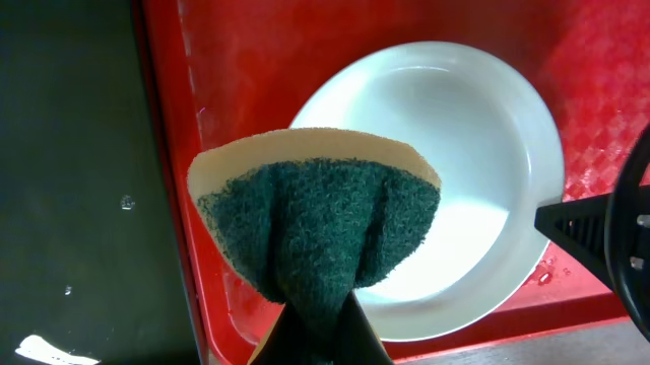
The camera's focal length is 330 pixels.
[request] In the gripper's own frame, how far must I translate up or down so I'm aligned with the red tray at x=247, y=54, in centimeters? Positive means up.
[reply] 5.6
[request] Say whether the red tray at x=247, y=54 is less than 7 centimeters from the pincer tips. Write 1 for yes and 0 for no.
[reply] 0
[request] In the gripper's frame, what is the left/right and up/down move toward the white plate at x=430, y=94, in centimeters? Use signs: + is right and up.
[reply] [6.4, 3.2]
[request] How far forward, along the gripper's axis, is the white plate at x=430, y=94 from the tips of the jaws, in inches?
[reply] 5.3
